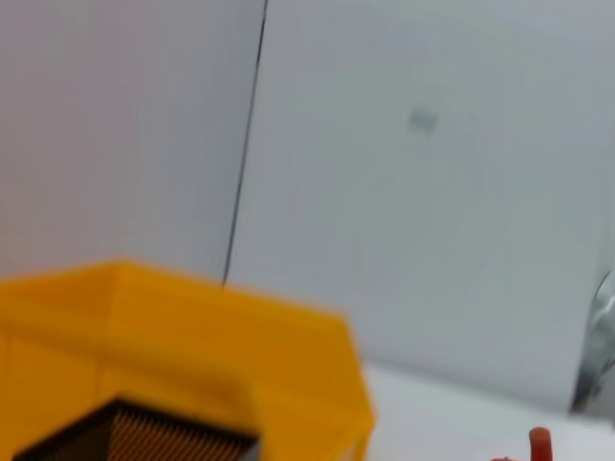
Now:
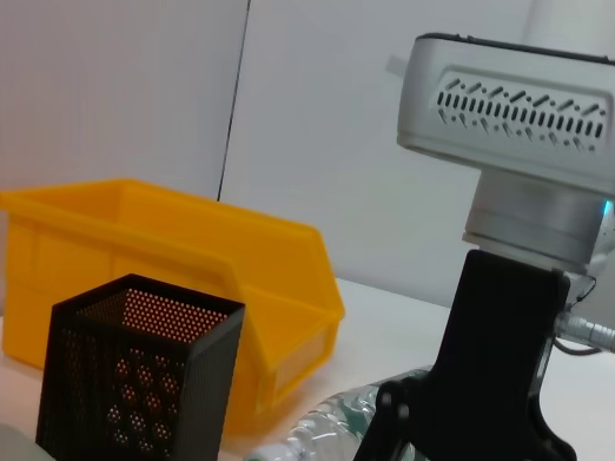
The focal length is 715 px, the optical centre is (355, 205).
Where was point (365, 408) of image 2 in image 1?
out of view
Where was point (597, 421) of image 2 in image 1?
out of view
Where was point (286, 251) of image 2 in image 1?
[307, 347]
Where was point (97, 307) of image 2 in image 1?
[73, 447]
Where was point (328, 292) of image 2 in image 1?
[357, 396]
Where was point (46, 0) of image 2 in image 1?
[30, 64]
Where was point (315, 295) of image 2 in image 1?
[342, 399]
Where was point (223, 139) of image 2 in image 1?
[230, 210]
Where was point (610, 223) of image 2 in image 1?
out of view
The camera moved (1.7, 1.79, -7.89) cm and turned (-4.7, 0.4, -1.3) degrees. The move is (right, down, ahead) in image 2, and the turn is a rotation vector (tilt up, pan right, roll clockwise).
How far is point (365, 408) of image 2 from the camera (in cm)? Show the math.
Match in image 1: out of view, so can't triangulate
Depth ≈ 42.1 cm
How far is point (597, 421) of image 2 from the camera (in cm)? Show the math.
Match in image 1: out of view, so can't triangulate
Depth ≈ 60.5 cm
